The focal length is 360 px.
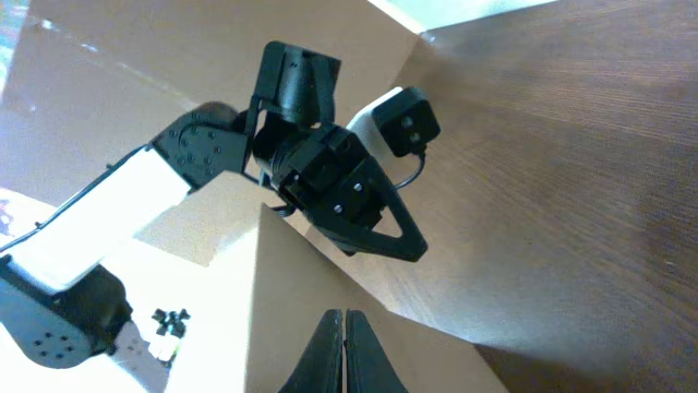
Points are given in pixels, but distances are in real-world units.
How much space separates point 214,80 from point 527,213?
0.720 m

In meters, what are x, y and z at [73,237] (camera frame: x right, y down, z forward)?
(-0.254, 0.039, 0.327)

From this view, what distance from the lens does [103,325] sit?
14.75 inches

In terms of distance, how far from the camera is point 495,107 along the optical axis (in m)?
0.444

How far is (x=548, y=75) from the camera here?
1.253 feet

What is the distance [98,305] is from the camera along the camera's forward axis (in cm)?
37.7

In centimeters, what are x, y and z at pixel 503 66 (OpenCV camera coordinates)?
(20.9, -17.1, 46.7)

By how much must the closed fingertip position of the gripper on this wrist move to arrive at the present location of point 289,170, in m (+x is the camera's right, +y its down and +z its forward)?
(-0.040, -0.052, 0.158)

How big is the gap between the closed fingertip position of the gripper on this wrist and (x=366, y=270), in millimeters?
472

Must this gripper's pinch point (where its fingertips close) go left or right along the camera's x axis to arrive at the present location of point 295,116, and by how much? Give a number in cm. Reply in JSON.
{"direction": "left", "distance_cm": 4.5}

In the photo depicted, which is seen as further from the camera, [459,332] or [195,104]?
[195,104]

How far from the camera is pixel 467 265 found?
36.8cm

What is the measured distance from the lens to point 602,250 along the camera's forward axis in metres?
0.254

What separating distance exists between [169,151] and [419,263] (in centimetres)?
30.7

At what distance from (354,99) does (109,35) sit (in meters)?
0.547

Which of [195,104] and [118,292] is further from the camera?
[195,104]

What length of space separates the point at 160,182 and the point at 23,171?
0.731m

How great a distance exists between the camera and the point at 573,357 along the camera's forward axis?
0.789ft

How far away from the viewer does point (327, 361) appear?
0.212ft

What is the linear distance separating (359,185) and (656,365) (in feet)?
0.676

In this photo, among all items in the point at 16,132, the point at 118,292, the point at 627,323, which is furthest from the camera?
the point at 16,132

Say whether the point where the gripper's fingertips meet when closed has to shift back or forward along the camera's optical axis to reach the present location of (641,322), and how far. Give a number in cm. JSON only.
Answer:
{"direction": "forward", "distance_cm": 12.0}

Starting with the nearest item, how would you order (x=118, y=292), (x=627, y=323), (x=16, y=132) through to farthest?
1. (x=627, y=323)
2. (x=118, y=292)
3. (x=16, y=132)

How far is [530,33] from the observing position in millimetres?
444

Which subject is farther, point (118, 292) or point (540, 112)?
point (118, 292)

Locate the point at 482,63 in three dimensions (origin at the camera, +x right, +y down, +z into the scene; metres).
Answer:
(0.201, -0.193, 0.518)

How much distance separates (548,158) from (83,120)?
907mm
